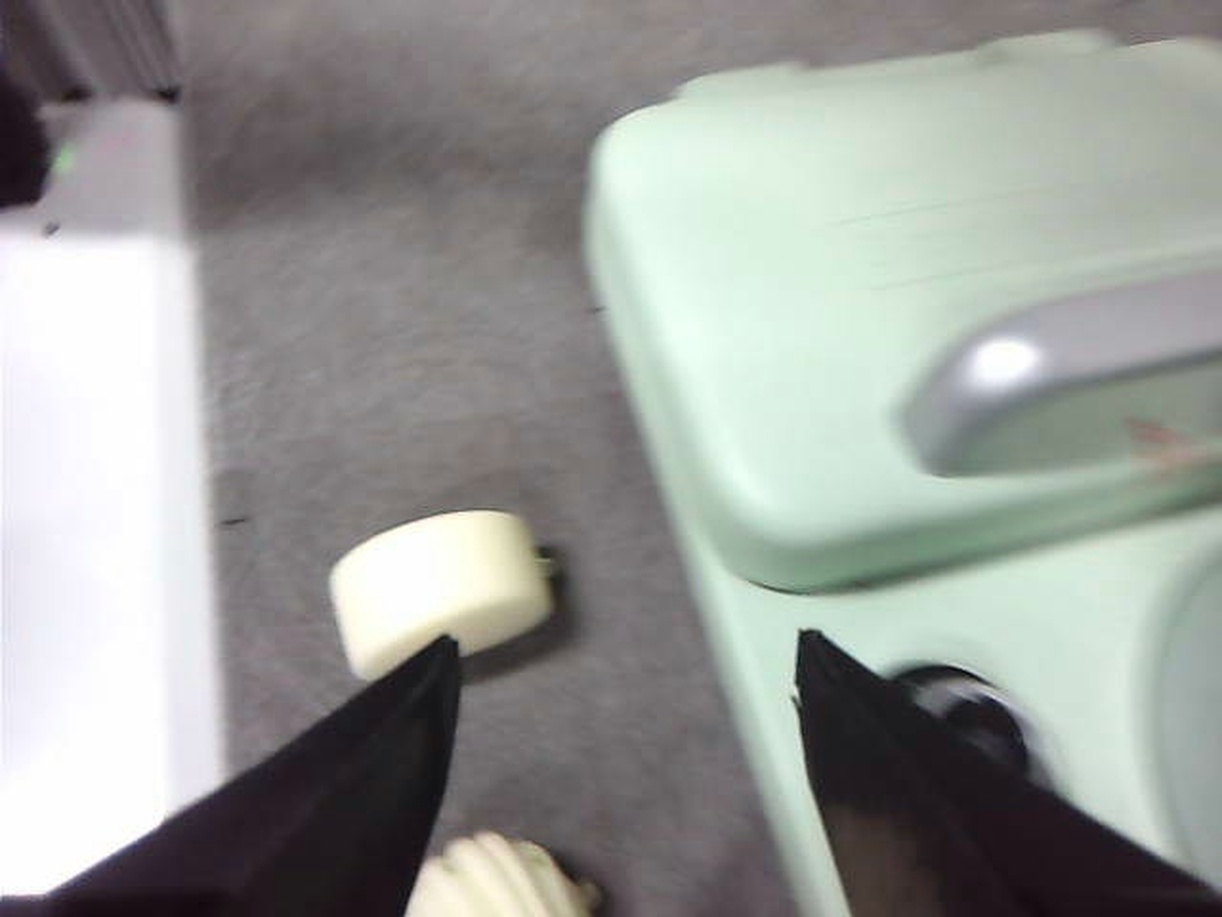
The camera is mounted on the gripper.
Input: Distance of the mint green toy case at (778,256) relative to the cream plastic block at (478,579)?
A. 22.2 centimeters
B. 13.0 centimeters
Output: B
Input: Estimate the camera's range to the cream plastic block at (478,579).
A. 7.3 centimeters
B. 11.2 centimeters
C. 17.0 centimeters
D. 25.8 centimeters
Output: D
